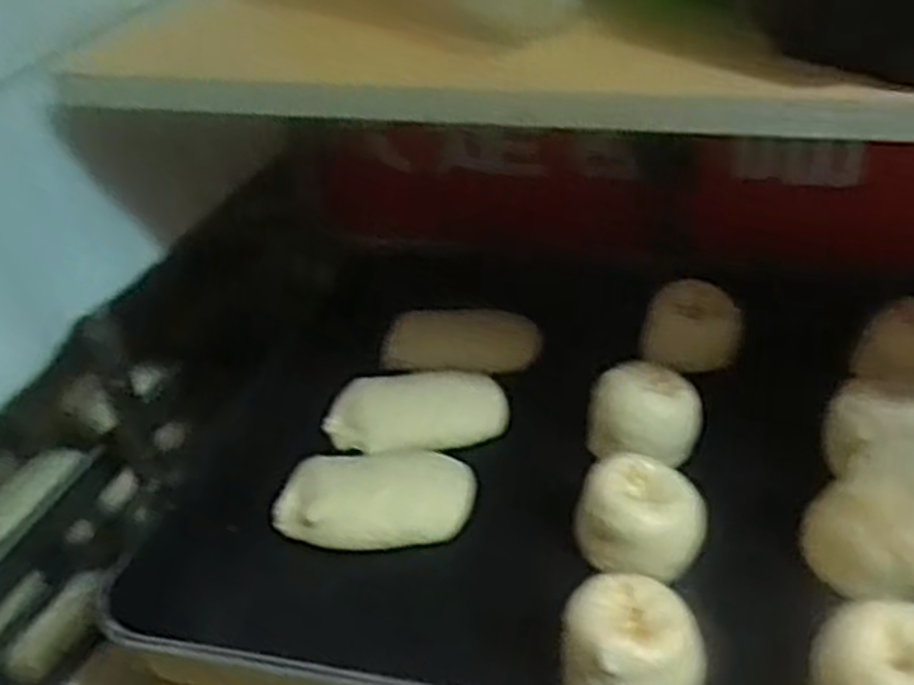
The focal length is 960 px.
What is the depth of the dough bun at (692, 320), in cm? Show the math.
Edges: (642, 327), (743, 327)
Real span ≈ 6.9 cm
Span in pixels = 743 - 642 = 101 px
Distance = focal length × real span / span in pixels = 960 × 6.9 / 101 = 65.6 cm
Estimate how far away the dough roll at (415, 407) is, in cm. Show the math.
Edges: (324, 418), (509, 408)
Real span ≈ 11.7 cm
Span in pixels = √((509 - 324)² + (418 - 408)²) = 185 px
Distance = focal length × real span / span in pixels = 960 × 11.7 / 185 = 60.7 cm
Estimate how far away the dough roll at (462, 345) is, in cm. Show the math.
Edges: (384, 337), (542, 344)
Real span ≈ 11.2 cm
Span in pixels = √((542 - 384)² + (344 - 337)²) = 158 px
Distance = focal length × real span / span in pixels = 960 × 11.2 / 158 = 68.1 cm
